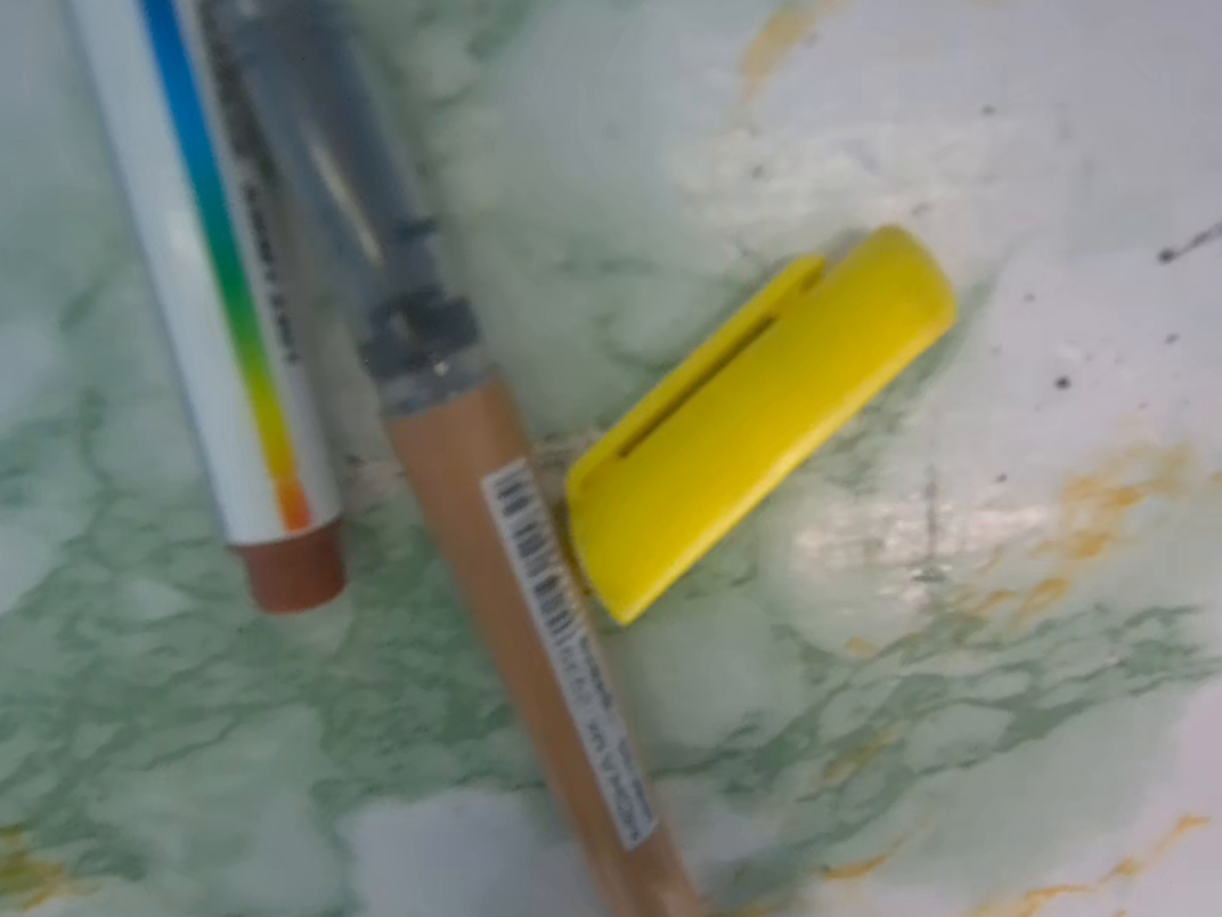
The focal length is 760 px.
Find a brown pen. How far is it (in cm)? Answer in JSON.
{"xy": [458, 436], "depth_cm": 6.7}
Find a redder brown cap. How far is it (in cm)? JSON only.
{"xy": [299, 578], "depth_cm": 7.2}
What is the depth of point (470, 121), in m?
0.069
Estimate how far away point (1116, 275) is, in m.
0.079
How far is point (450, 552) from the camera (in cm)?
7.3
